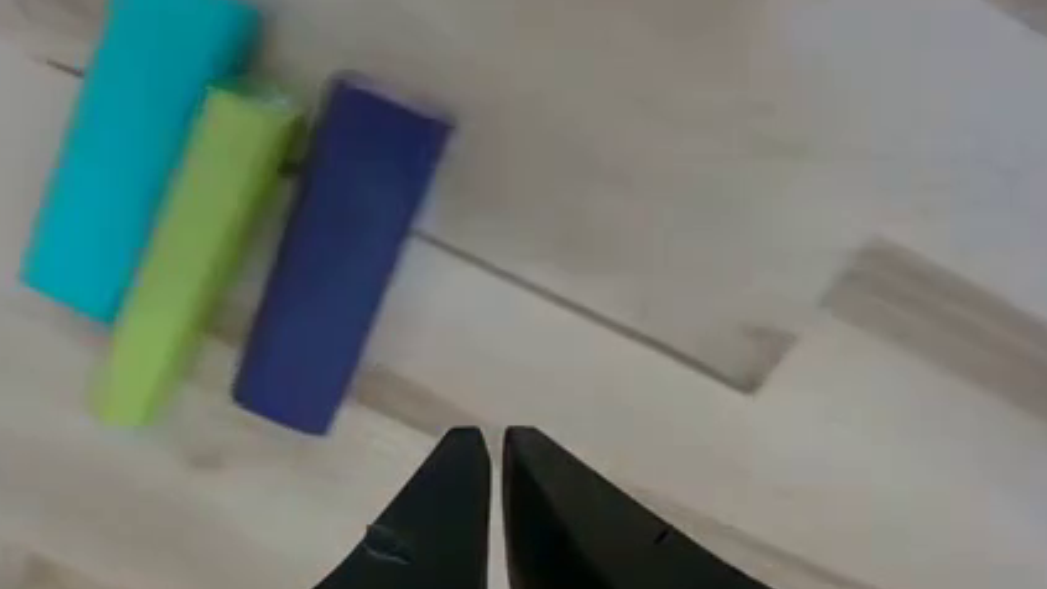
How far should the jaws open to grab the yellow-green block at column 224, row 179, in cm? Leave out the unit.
1.7

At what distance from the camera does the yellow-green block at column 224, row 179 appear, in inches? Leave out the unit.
5.9

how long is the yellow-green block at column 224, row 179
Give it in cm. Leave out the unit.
7.7

